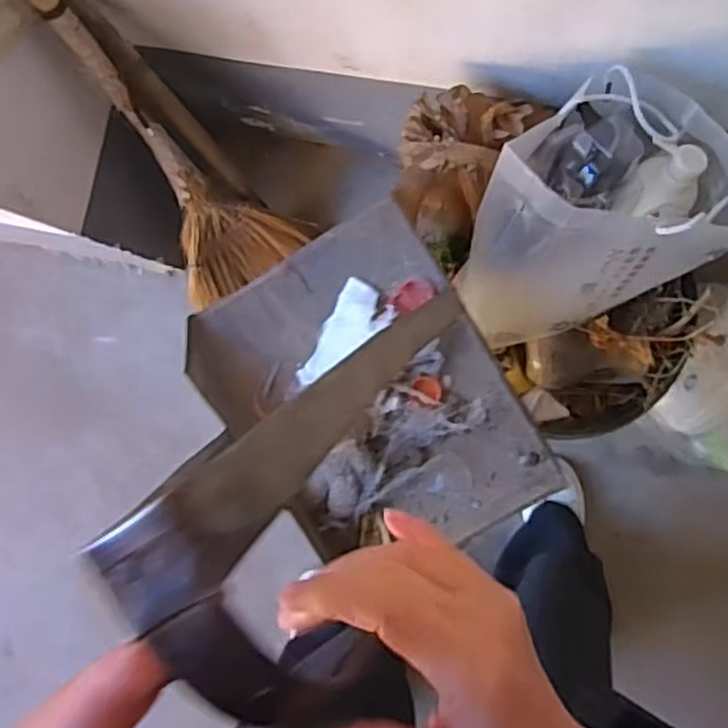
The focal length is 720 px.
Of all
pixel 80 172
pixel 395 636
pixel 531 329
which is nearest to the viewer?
pixel 395 636

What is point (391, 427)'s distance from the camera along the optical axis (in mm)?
697

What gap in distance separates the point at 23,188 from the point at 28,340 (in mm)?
610

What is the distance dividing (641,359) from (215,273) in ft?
2.283

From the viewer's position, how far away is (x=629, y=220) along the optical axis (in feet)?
1.958

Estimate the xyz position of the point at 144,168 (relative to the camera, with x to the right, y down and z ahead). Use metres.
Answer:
(-0.321, -0.289, 1.016)

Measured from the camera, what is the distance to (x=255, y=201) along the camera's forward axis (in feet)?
3.763

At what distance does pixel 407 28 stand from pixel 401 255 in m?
0.258

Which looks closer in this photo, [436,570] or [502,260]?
[436,570]

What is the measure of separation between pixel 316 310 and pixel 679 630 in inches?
33.37

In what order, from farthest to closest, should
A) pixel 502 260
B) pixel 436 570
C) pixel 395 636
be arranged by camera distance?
1. pixel 502 260
2. pixel 436 570
3. pixel 395 636

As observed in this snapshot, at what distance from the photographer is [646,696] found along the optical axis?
3.892ft

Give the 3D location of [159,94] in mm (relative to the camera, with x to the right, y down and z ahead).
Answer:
(-265, -349, 878)

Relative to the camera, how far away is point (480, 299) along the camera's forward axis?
29.81 inches

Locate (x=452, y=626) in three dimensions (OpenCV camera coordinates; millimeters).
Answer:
(31, 88, 270)

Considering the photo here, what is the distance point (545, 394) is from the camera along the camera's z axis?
86.0 cm

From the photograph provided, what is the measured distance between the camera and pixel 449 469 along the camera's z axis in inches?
28.18

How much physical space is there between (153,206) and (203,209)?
80 millimetres

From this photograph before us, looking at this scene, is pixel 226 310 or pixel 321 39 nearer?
pixel 226 310

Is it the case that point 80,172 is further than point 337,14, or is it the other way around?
point 80,172

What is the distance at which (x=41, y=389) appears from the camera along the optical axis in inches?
52.57

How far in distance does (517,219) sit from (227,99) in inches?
24.67

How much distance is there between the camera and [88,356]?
52.24 inches
